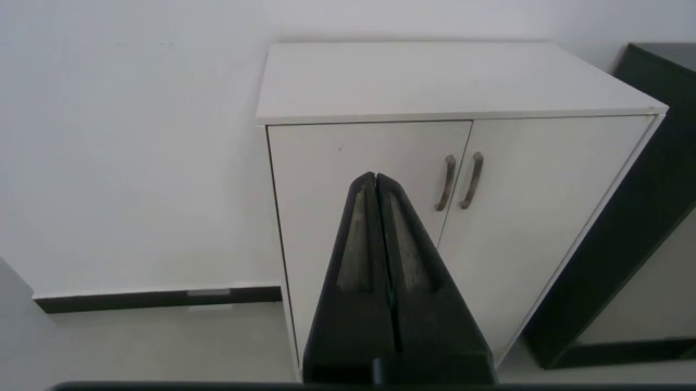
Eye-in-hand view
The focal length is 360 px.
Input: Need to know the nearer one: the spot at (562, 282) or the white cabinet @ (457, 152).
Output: white cabinet @ (457, 152)
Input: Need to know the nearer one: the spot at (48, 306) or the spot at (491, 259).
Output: spot at (491, 259)
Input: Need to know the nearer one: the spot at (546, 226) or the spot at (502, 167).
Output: spot at (502, 167)
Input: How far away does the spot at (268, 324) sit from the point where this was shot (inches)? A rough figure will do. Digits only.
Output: 39
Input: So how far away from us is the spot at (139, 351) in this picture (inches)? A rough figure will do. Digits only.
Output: 37
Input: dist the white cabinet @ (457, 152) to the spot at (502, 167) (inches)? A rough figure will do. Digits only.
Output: 3
